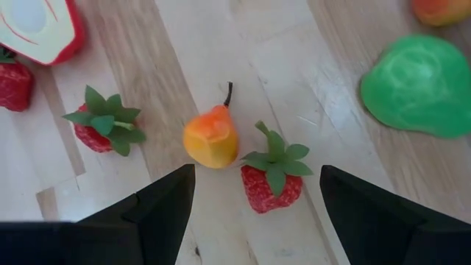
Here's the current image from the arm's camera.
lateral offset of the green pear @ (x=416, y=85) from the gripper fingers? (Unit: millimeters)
The TCP must translate sideways to align with the green pear @ (x=416, y=85), by 75 mm right.
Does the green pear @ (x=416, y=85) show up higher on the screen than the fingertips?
Yes.
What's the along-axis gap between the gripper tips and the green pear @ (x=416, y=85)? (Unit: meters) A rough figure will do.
The approach-axis offset between the TCP and the green pear @ (x=416, y=85) is 0.02 m.
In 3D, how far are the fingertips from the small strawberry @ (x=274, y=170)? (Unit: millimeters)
The distance from the fingertips to the small strawberry @ (x=274, y=170) is 8 mm.
